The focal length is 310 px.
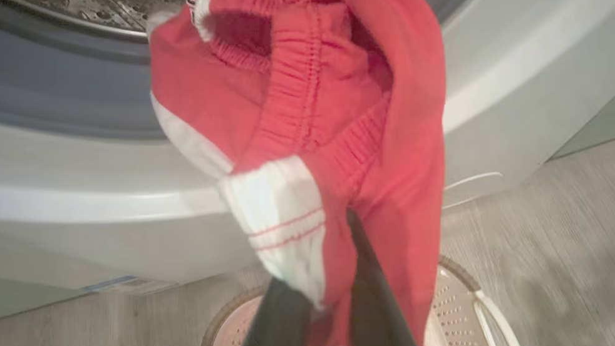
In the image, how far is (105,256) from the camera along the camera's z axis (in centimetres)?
31.8

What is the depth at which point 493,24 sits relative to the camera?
0.618 feet

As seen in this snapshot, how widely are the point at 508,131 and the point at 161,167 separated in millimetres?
308

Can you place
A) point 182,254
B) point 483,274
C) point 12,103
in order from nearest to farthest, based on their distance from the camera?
point 12,103, point 182,254, point 483,274

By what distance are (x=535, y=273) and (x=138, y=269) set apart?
0.54 m

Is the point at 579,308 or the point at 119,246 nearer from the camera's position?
the point at 119,246

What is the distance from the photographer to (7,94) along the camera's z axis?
0.18 m

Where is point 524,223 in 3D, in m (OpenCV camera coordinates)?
(0.346, 0.079, 0.448)

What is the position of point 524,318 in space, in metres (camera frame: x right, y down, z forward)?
(0.308, 0.207, 0.384)

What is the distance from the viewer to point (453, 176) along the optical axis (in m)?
0.34

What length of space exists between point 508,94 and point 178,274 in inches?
17.10

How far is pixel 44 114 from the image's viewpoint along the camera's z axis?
18.8 centimetres

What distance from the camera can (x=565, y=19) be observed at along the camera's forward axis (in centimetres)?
17.3

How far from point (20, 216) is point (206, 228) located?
137 mm

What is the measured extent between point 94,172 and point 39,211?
2.16 inches

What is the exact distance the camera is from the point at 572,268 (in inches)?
15.72

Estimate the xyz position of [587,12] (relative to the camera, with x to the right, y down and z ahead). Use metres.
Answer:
(0.168, -0.099, 0.171)

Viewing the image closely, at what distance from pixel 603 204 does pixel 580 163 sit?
0.08 metres

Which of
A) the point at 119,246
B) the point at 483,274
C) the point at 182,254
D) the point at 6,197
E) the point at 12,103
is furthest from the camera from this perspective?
the point at 483,274

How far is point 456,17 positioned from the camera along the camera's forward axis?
18.3cm

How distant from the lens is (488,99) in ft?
0.74

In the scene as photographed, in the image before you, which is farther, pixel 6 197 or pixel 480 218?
pixel 480 218

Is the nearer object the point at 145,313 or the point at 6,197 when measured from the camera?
the point at 6,197
